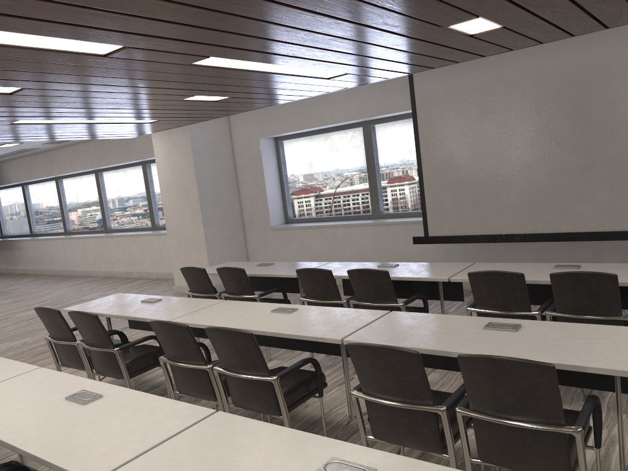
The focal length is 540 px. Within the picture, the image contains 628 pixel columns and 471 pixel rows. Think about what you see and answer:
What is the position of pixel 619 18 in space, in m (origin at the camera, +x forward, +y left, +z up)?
(3.55, -1.99, 1.41)

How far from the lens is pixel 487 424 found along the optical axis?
2.29 metres

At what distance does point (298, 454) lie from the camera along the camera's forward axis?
1.86 m

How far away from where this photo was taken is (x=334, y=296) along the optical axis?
453 cm

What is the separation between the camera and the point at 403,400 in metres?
2.47

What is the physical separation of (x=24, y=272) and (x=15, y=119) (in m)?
10.8

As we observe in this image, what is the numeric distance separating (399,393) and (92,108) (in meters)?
3.50

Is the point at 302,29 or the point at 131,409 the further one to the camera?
the point at 302,29

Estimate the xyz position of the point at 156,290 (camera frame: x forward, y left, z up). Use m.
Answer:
(9.54, 2.77, -0.96)

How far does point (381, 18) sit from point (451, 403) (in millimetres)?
1928

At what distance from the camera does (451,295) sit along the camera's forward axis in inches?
190

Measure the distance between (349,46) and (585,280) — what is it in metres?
2.03

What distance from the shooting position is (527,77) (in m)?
5.46

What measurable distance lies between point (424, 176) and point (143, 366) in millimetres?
3764

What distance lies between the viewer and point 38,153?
12.7m

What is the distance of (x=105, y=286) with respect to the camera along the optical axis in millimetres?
10608

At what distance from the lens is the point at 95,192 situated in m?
12.3

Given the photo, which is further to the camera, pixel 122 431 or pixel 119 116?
pixel 119 116

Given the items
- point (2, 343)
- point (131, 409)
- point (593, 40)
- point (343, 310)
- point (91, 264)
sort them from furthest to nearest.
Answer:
point (91, 264) > point (2, 343) > point (593, 40) > point (343, 310) > point (131, 409)

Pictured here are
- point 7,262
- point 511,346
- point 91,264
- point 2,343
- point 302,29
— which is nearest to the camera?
point 511,346

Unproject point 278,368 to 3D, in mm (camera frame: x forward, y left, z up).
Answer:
(3572, 236, -871)

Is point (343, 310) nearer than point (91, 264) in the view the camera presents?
Yes

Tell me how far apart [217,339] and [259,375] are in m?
0.32
